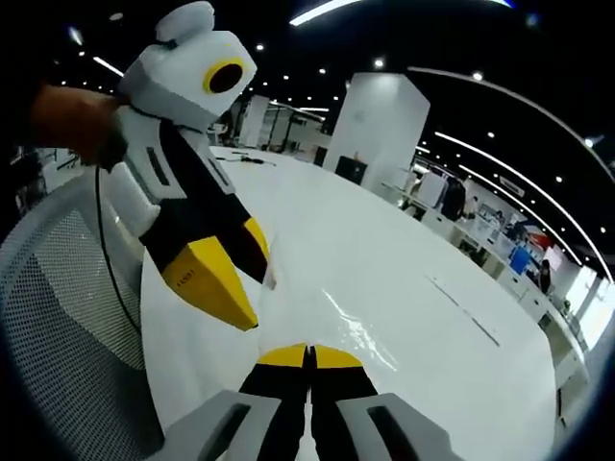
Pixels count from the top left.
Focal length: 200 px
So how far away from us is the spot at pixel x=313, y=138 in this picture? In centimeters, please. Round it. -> 491 cm
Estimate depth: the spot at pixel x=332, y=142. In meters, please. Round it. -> 2.79 m
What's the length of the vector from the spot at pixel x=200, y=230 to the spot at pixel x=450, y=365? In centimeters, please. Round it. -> 37 cm
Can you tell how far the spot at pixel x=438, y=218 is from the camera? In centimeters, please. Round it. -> 191 cm
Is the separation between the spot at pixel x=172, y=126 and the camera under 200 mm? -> yes
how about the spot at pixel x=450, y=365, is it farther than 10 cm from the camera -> yes
